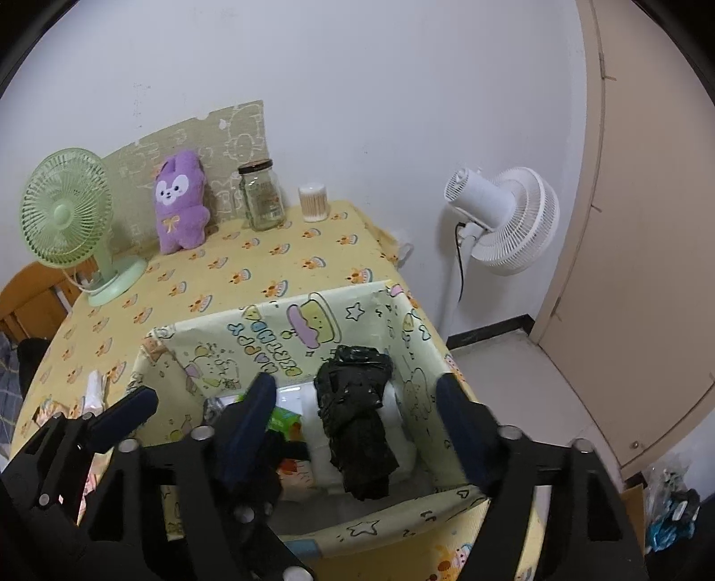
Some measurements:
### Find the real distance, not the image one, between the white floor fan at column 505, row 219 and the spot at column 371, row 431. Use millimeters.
586

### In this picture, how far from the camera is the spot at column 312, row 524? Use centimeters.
14.0

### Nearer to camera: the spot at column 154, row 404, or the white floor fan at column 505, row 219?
spot at column 154, row 404

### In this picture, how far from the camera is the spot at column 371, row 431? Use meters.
0.140

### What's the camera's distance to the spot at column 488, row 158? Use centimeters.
63.7

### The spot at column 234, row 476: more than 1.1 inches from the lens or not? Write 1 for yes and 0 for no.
1

